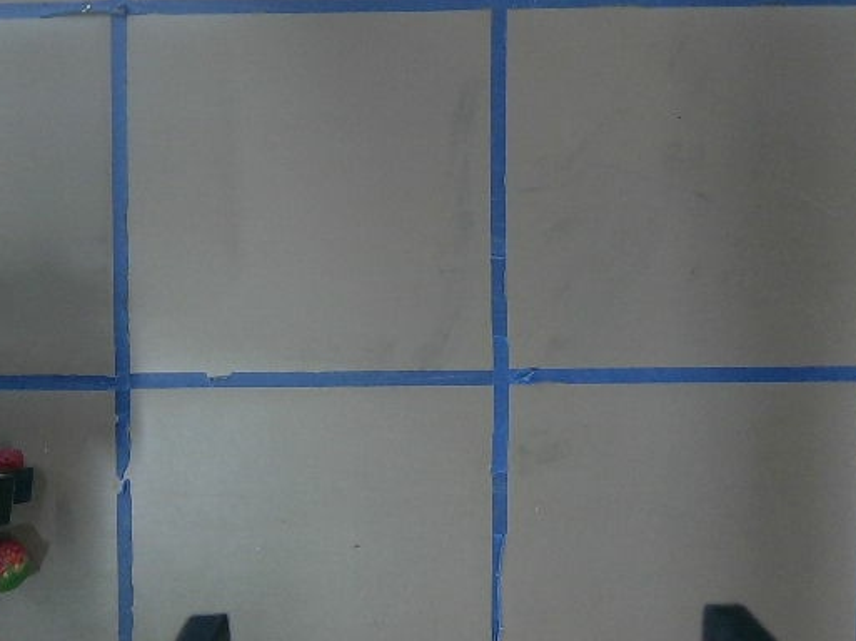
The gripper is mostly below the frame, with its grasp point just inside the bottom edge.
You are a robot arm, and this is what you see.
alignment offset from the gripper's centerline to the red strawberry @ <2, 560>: left: 26 cm; down: 11 cm
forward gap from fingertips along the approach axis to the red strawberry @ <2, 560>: 31 cm
